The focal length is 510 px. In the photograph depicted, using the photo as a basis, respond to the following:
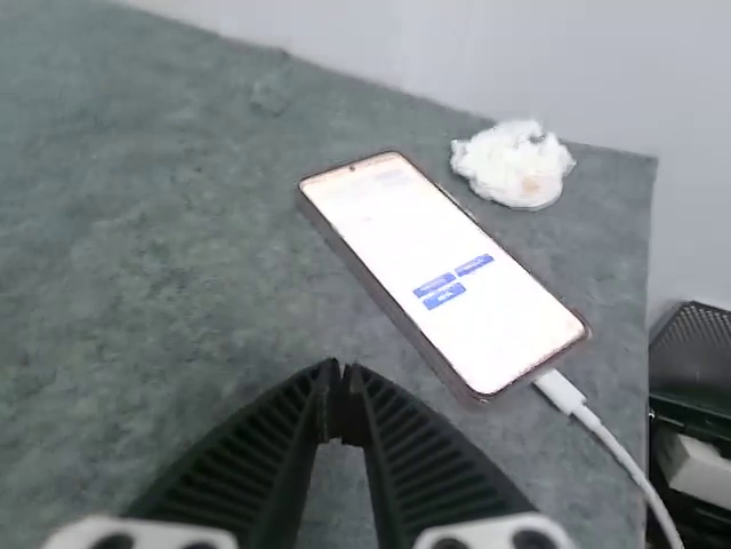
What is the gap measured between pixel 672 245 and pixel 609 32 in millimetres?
224

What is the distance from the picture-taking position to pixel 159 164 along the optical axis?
0.28 m

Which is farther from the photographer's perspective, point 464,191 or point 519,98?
point 519,98

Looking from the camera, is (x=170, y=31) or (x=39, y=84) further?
(x=170, y=31)

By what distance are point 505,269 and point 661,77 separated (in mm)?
248

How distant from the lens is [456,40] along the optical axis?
402 millimetres

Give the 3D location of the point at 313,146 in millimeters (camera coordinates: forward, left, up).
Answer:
(311, 38, 78)

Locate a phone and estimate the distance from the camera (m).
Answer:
[446, 269], 0.253 m

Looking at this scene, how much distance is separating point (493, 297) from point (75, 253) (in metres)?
0.20

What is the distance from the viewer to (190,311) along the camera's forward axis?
226 millimetres

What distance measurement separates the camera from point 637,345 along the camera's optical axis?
9.64 inches

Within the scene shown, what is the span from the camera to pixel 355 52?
0.43 metres

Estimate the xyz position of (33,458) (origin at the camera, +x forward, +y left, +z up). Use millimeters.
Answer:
(180, 120, -64)

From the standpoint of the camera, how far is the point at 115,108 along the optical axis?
0.32 metres

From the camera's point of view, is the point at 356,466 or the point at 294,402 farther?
the point at 356,466

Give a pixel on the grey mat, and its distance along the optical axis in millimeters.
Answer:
(138, 229), 251 millimeters

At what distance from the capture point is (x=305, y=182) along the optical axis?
0.905 ft

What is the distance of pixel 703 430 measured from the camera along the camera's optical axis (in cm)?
64.1

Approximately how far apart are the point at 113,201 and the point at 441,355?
7.07 inches
